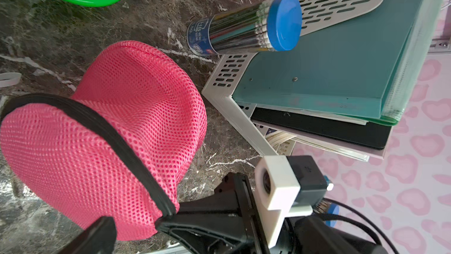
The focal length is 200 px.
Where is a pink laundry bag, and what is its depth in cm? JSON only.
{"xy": [100, 149], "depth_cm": 13.7}
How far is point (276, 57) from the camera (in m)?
0.364
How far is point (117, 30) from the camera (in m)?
0.320
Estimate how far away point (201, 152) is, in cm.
47.7
